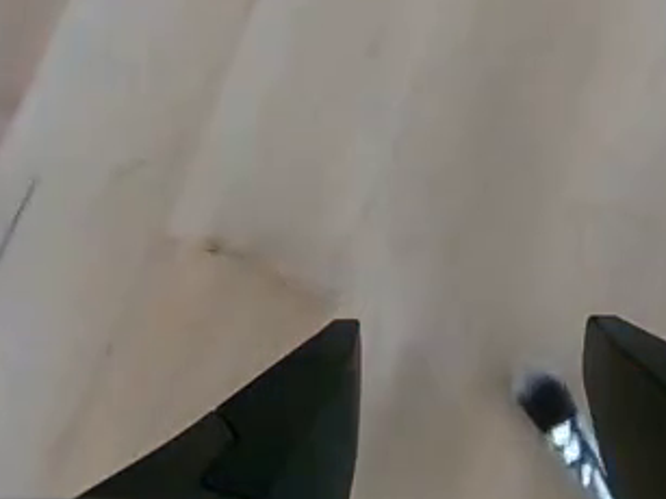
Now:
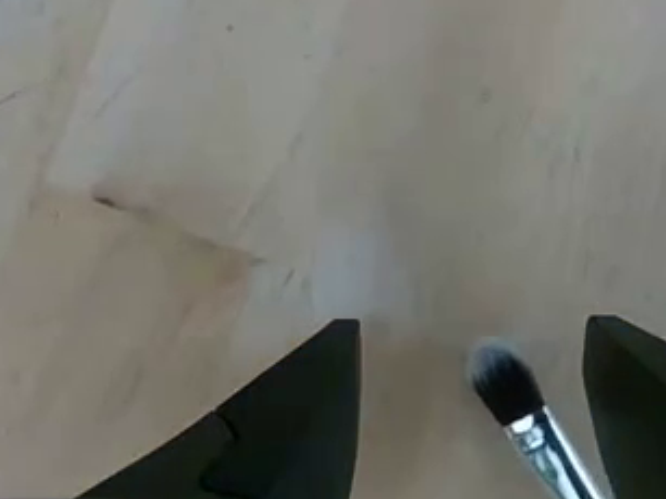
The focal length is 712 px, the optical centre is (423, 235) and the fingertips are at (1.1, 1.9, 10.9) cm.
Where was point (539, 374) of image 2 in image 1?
[572, 391]
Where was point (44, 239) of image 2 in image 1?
[161, 279]
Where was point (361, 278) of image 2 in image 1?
[420, 310]
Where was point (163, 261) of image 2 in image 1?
[255, 295]
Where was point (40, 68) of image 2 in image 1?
[161, 142]
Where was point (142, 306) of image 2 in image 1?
[238, 334]
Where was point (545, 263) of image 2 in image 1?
[576, 297]
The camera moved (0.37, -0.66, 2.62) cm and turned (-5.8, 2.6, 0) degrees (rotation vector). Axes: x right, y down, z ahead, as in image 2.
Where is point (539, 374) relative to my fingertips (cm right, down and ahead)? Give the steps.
Same point in image 1: (572, 391)
Lens distortion: small
Without the rotation = (572, 391) rotated by (5.8, -2.6, 0) degrees = (536, 316)
Disparity in y = 316 - 374 = -58 px
Pixels from centre = 316 - 235 = 81 px
Depth = (focal length * move down - pixels from centre * move ahead) / disparity = (712 * (-0.66) - 81 * 2.62) / (-58) = (-469.92 - 212.22) / (-58) = -682.14 / (-58) = 11.8 cm
Right of the camera = (x - centre x) * depth / focal length = (539 - 423) * 11.8 / 712 = 1.9 cm
Down from the camera = (y - centre y) * depth / focal length = (374 - 235) * 11.8 / 712 = 2.3 cm
Offset = (right, down, depth) - fingertips = (1.9, 2.3, 11.8) - (1.1, 1.9, 10.9) = (0.8, 0.4, 0.9) cm
Between the fingers? maybe
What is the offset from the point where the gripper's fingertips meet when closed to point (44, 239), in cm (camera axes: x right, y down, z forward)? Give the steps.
Same point in image 1: (161, 279)
Lens distortion: small
Without the rotation = (161, 279) rotated by (5.8, -2.6, 0) degrees = (124, 207)
Disparity in x = 124 - 44 = 80 px
Pixels from centre = 124 - 423 = -299 px
Depth = (focal length * move right - pixels from centre * move ahead) / disparity = (712 * 0.37 - (-299) * 2.62) / 80 = (263.44 - (-783.38)) / 80 = 1046.82 / 80 = 13.1 cm
Right of the camera = (x - centre x) * depth / focal length = (44 - 423) * 13.1 / 712 = -7.0 cm
Down from the camera = (y - centre y) * depth / focal length = (239 - 235) * 13.1 / 712 = 0.1 cm
Offset = (right, down, depth) - fingertips = (-7.0, 0.1, 13.1) - (1.1, 1.9, 10.9) = (-8.1, -1.8, 2.2) cm
Between the fingers? no
